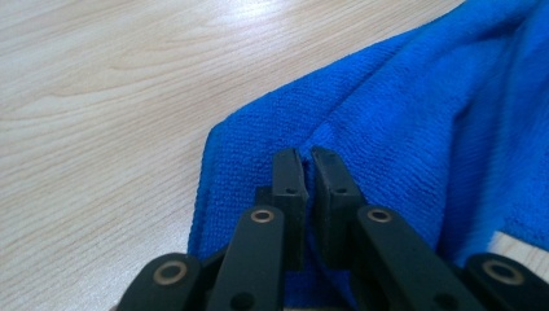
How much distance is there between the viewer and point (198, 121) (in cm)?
13.2

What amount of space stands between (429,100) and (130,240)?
130 mm

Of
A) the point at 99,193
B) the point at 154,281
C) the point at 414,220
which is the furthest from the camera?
the point at 99,193

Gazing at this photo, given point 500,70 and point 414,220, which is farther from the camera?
point 500,70

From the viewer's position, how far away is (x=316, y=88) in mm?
115

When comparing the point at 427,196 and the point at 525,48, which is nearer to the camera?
the point at 427,196

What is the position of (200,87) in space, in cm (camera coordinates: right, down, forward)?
(-3.8, -3.4, 14.1)

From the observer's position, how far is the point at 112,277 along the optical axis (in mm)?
102

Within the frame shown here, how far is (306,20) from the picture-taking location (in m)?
0.17

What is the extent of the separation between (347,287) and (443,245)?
1.51 inches

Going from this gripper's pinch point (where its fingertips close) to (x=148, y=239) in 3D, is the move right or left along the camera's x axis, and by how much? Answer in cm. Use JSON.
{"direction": "left", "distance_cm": 5.9}

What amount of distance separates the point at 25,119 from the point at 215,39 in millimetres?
99

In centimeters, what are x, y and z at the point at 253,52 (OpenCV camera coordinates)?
(-1.2, -5.6, 15.2)

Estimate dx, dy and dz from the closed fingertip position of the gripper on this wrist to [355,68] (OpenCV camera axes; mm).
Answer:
(26, -46, 9)

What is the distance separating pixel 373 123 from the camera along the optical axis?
4.01 inches

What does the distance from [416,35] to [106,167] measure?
156mm

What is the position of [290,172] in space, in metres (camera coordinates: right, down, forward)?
(0.005, 0.005, 0.083)

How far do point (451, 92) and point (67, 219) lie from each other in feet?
0.54

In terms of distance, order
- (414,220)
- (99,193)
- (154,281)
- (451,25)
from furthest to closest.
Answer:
(451,25) → (99,193) → (414,220) → (154,281)

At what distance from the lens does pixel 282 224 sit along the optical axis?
66 mm

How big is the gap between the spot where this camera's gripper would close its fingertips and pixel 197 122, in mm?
55

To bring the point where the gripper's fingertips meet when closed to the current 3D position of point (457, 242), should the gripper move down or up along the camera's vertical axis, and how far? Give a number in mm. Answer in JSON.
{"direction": "down", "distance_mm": 22}

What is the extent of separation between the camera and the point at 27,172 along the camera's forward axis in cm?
11.8

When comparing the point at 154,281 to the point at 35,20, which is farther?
the point at 35,20

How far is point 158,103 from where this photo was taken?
5.34 inches

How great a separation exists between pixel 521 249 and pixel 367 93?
0.250 ft

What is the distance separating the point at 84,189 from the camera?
11.6 centimetres
